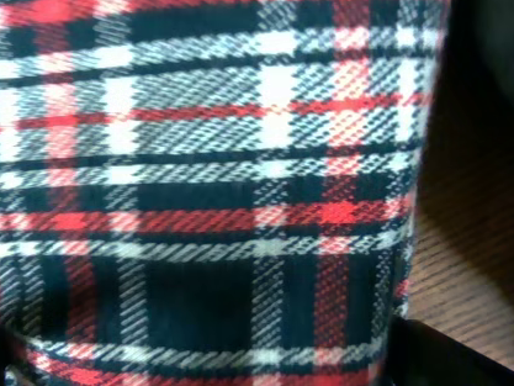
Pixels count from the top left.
**from the fingertips, is the plaid cloth near (146, 127) under 30 mm away**
No

